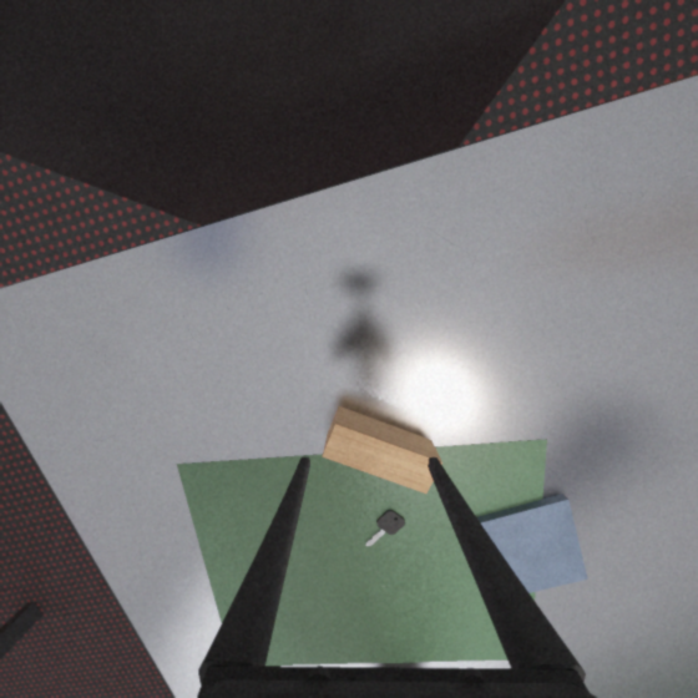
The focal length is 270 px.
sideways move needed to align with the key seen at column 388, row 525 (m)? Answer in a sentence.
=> The left/right displacement of the key seen at column 388, row 525 relative to the tool tip is 0.029m right.
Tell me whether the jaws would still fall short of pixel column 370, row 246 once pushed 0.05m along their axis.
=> Yes
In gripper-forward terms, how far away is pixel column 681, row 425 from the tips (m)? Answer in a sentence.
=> The gripper's remaining advance to be level with pixel column 681, row 425 is 0.095m.
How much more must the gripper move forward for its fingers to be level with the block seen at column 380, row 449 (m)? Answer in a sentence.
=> The along-axis distance from the fingertips to the block seen at column 380, row 449 works out to 0.068m.
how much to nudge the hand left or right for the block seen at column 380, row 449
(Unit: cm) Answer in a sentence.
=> With respect to the gripper tips, the lateral displacement of the block seen at column 380, row 449 is 1.5cm right.
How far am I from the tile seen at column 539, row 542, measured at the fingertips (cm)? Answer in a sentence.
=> Distance from the claw tips to the tile seen at column 539, row 542 is estimated at 25.6cm.
